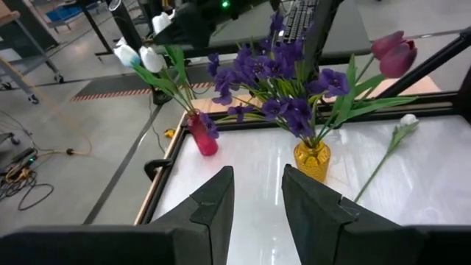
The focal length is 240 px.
- By how much, and which way, is the white tulip at (x=152, y=59) off to the side of the gripper? A rough figure will do.
- It's 158 mm left.
- Forward distance along the gripper's pointing direction, fingertips to the white tulip at (x=152, y=59)? A rough figure will do.
- Approx. 334 mm.
- From the gripper's perspective, how far above or below its aim is the white tulip at (x=152, y=59)? A rough figure will do.
- Offset is 38 mm up.
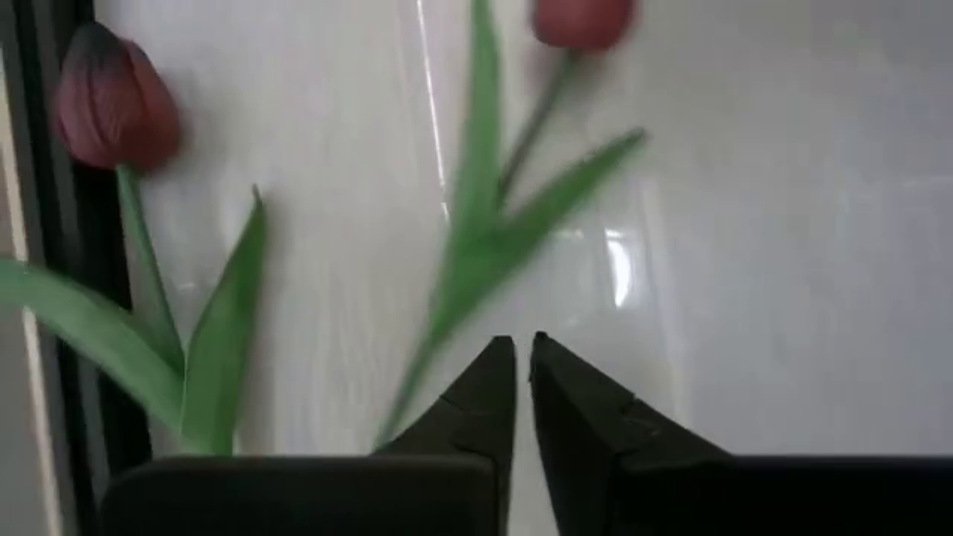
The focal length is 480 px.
- By how much, and which way, is the stem at (x=154, y=311) off to the side of the gripper? A rough figure will do.
- It's 122 mm left.
- Forward distance along the gripper's pointing direction, fingertips to the green leaf at (x=219, y=343)? A rough figure will do.
- Approx. 47 mm.
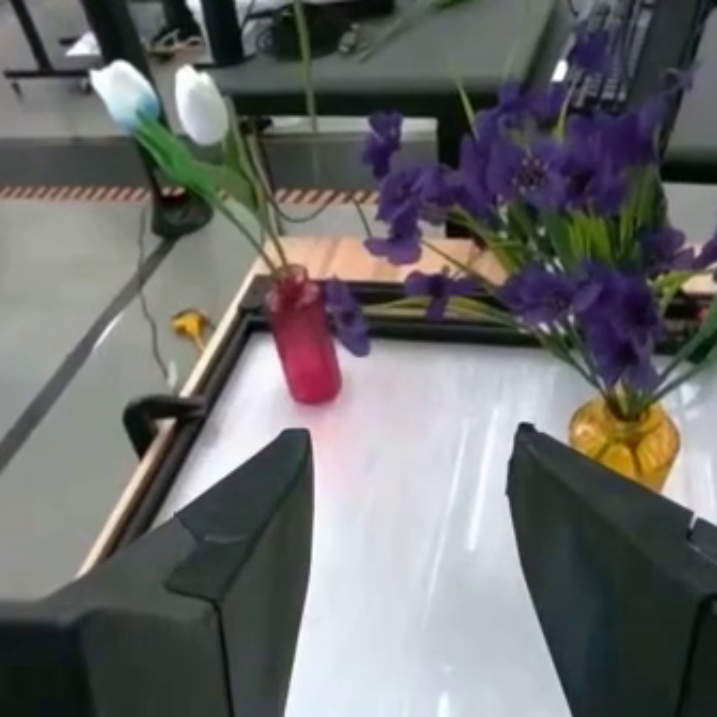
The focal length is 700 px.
- By how much, and which way, is the white tulip at (x=200, y=99) off to the side of the gripper? A rough figure will do.
- It's 102 mm left.
- Forward distance along the gripper's pointing direction, fingertips to the white tulip at (x=200, y=99)? A rough figure will do.
- Approx. 343 mm.
